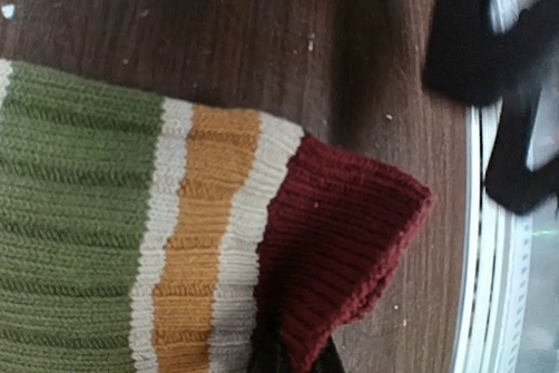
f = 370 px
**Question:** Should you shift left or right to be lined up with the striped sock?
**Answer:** Measured against the claw, the striped sock lies left.

